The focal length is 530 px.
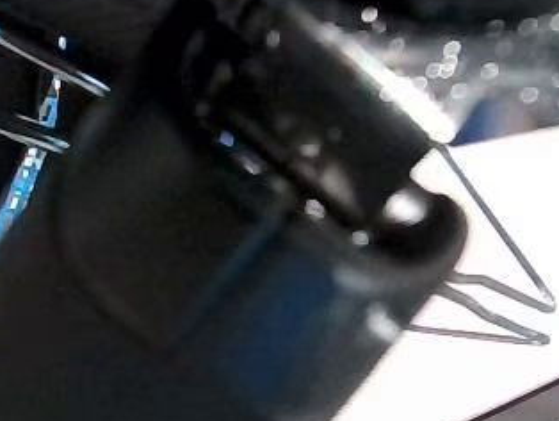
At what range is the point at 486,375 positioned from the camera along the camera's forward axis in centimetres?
86.2

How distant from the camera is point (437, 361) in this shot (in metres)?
0.807

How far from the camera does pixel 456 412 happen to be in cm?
84.7

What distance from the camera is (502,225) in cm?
81.7

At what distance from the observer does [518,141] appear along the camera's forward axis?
31.48 inches

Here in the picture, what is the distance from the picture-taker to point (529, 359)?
35.56 inches
